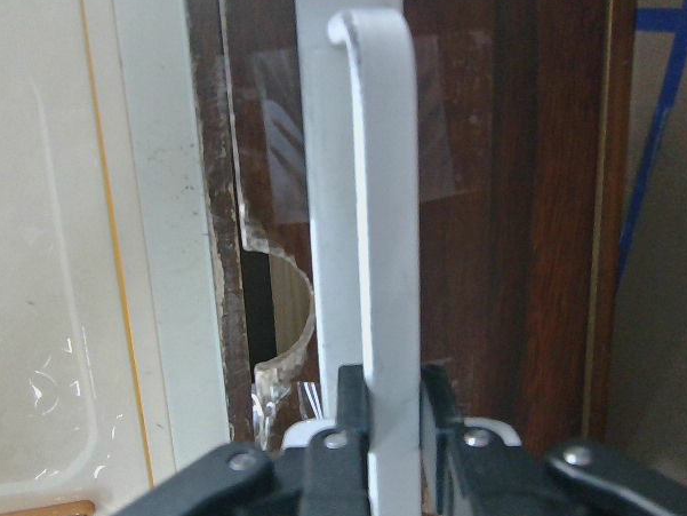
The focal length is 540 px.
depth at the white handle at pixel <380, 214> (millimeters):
129
